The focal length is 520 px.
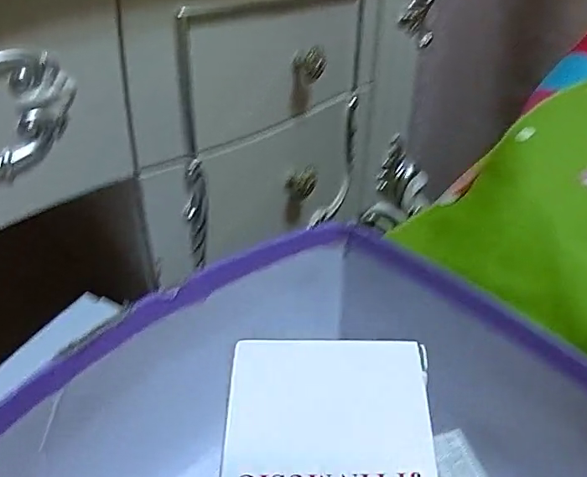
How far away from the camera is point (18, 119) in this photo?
0.275 meters

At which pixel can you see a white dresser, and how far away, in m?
(183, 72), 0.330 m

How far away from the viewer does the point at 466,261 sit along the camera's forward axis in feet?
0.814

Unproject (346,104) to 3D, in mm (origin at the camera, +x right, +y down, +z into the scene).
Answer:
(49, -132, 489)

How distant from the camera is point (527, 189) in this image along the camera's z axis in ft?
0.831

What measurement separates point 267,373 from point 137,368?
0.142 meters

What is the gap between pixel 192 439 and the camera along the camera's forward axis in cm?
26.3

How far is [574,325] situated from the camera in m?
0.205

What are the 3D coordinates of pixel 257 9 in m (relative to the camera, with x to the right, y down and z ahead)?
(-0.027, -0.166, 0.346)

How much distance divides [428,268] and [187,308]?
115mm

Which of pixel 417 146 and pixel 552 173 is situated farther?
pixel 417 146

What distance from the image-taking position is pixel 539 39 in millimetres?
611

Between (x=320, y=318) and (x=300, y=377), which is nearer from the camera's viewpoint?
(x=300, y=377)

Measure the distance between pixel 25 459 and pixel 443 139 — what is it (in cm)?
69.5

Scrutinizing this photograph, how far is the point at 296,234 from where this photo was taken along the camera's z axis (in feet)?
0.875

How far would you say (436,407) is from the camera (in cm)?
27.4

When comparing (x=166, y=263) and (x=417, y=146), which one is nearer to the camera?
(x=166, y=263)

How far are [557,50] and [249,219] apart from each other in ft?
1.573
